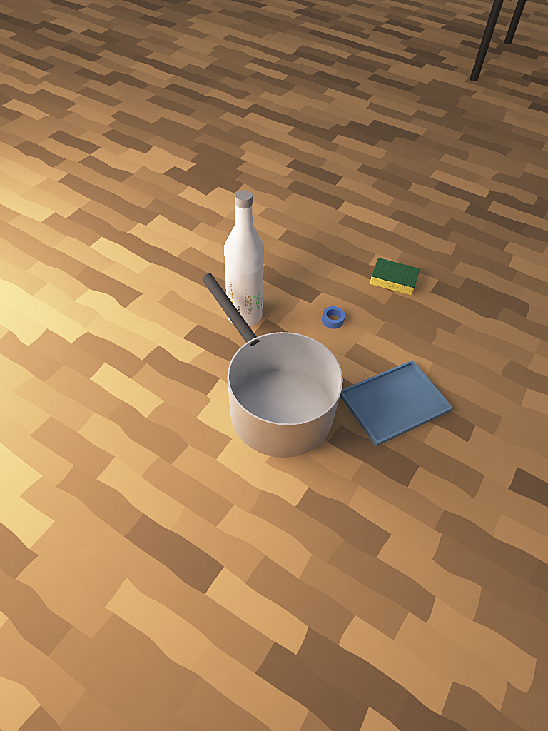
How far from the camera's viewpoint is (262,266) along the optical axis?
3.488 ft

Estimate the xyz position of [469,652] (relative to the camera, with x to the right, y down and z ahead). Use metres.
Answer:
(0.285, 0.416, 0.792)

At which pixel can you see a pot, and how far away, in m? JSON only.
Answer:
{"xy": [280, 387], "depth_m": 1.064}

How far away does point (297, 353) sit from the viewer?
40.96 inches

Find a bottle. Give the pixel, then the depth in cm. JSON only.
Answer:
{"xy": [245, 262], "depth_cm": 101.8}

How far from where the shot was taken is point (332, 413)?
3.094 feet

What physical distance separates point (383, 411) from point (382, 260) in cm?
40.1

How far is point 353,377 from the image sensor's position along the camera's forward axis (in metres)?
1.091

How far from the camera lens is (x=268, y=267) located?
1279 millimetres

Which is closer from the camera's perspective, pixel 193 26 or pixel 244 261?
pixel 244 261

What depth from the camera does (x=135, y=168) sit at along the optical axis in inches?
59.17

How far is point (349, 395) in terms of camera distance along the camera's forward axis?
1060 mm

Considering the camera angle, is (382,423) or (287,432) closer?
(287,432)

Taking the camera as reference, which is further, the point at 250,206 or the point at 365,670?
the point at 250,206

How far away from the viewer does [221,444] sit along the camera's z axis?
0.986m

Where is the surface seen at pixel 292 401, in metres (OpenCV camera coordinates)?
(0.036, 0.069, 1.045)

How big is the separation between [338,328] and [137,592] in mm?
647

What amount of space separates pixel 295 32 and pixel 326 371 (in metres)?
1.682

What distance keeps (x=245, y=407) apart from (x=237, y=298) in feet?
0.734
